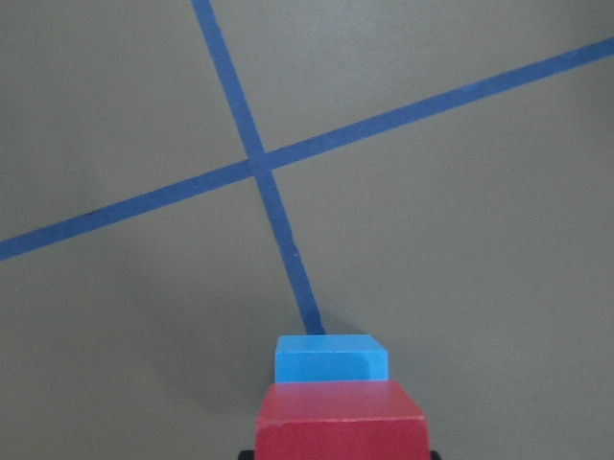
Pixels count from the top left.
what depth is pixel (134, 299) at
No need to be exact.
The distance between the lens and pixel (134, 299) is 239mm.
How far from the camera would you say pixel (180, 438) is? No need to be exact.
The distance from the camera to pixel (180, 438) is 235mm.
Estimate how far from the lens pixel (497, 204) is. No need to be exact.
Relative to the camera, pixel (497, 204) sits at a depth of 248mm.
